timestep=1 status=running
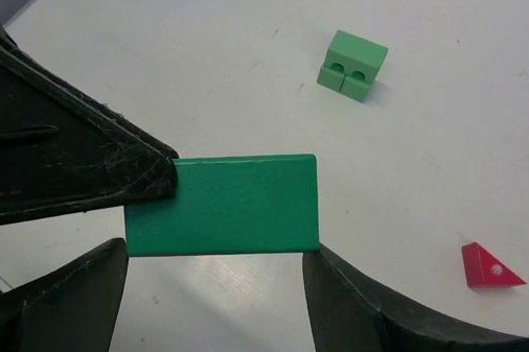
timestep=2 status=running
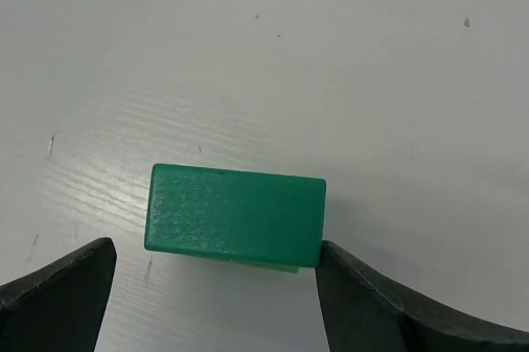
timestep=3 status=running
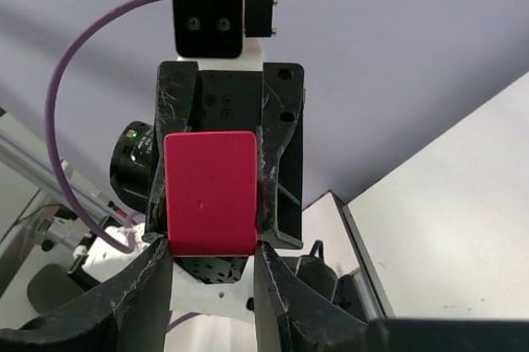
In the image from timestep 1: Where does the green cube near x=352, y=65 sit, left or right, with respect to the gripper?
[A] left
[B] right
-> B
